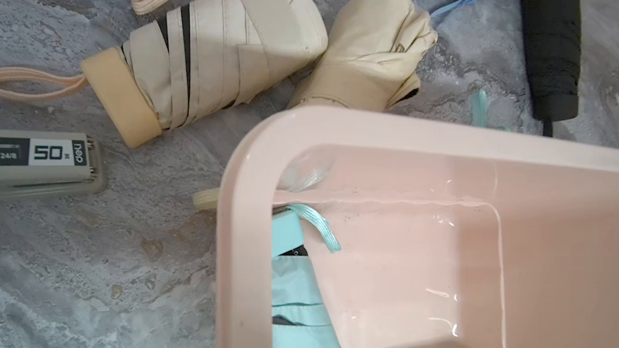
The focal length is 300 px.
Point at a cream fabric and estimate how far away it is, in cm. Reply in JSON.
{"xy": [381, 37], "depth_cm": 21.1}
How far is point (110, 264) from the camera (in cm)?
19.7
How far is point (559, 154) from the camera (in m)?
0.138
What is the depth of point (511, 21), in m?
0.352
